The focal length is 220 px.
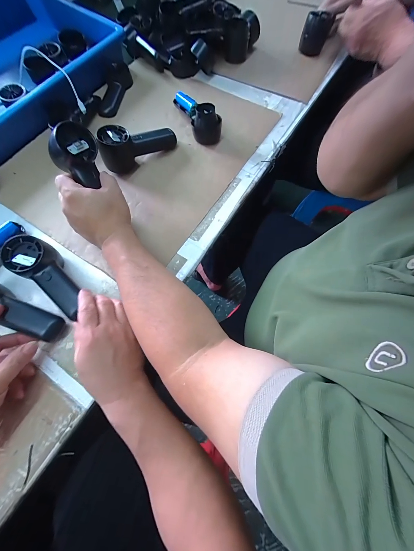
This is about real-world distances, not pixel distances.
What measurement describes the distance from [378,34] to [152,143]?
0.527m

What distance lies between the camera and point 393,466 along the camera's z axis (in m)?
0.114

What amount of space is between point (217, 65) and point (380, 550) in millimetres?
795

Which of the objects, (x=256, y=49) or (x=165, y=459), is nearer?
(x=165, y=459)

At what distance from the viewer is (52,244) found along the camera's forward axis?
393 mm

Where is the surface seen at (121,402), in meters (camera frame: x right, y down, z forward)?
(-0.104, 0.154, 0.268)

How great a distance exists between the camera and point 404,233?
19.9 cm

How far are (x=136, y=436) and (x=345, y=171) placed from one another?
378 mm

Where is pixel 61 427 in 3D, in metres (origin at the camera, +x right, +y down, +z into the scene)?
(-0.194, 0.202, 0.294)

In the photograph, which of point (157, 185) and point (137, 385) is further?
point (157, 185)

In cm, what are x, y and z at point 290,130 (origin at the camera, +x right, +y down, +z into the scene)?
(18.2, -31.7, 48.0)

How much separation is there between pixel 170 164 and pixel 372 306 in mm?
425

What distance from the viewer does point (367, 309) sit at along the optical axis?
0.195 m

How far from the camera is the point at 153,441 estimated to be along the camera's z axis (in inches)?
10.13

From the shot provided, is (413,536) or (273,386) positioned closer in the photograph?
(413,536)

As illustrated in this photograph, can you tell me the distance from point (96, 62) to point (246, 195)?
0.463 meters

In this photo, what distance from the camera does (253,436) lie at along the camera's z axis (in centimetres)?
16.8

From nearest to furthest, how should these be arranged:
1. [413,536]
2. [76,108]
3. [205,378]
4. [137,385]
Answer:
[413,536] < [205,378] < [137,385] < [76,108]

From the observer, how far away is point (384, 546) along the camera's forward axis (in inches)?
3.85

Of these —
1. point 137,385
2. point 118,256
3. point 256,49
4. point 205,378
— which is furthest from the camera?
point 256,49

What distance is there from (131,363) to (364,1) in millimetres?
833

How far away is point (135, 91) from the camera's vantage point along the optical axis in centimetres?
54.8

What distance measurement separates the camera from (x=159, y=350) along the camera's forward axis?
24.9cm
